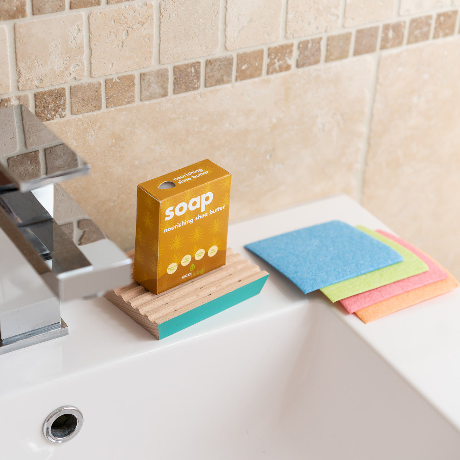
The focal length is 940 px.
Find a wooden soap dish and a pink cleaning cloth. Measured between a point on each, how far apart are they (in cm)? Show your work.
Wooden soap dish: pixel (190, 296), depth ≈ 72.1 cm
Pink cleaning cloth: pixel (397, 285), depth ≈ 76.8 cm
Gap in the image plane ≈ 16.8 cm
Depth gap = 76.8 - 72.1 = 4.7 cm
Total distance = √(gap in the image plane² + depth gap²) = √(16.8² + 4.7²) = 17.4 cm
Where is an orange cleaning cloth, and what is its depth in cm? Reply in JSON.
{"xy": [407, 299], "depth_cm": 75.9}
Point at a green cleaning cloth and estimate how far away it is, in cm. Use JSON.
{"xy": [378, 274], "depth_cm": 77.4}
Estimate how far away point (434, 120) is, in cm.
91.6
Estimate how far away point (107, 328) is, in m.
0.720
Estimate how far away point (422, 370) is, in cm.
69.8
